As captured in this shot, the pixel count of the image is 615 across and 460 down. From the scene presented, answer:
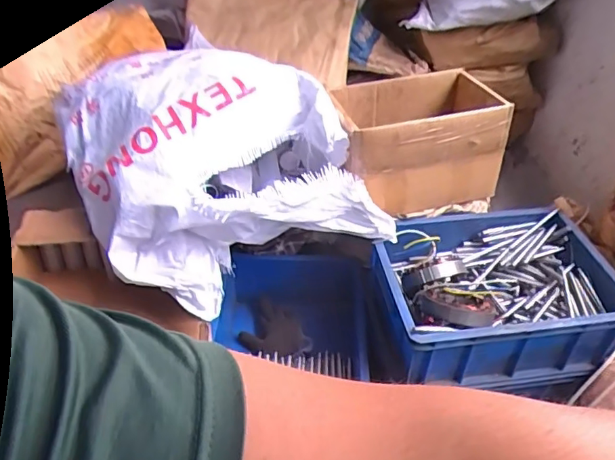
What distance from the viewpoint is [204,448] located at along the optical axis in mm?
199

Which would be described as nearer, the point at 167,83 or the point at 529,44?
the point at 167,83

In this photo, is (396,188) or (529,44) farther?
(529,44)

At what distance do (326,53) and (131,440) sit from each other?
4.715 ft

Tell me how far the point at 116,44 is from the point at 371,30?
762 mm

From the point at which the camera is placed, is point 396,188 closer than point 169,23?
Yes

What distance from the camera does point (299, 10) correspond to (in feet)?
4.831

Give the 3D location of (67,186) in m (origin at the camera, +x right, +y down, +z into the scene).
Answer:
(-0.664, -0.121, 1.470)

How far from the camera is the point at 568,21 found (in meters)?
1.490

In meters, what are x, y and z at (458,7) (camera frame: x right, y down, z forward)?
(0.397, -0.586, 1.398)

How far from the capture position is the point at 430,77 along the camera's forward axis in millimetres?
1076

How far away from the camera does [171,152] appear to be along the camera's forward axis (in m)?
0.945

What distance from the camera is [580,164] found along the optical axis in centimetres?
160.4

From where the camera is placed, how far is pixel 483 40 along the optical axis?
1.489m

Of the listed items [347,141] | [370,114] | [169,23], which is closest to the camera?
[347,141]

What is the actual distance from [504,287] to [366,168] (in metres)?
0.353

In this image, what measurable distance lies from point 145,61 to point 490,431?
113.9cm

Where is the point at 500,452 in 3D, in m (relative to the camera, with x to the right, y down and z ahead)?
(0.070, 0.081, 0.193)

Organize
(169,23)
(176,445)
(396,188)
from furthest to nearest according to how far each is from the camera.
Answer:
(169,23)
(396,188)
(176,445)

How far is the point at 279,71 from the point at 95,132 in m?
0.395

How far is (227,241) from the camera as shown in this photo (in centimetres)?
95.7

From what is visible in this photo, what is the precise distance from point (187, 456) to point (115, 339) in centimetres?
5.7

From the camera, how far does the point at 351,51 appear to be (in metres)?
1.574
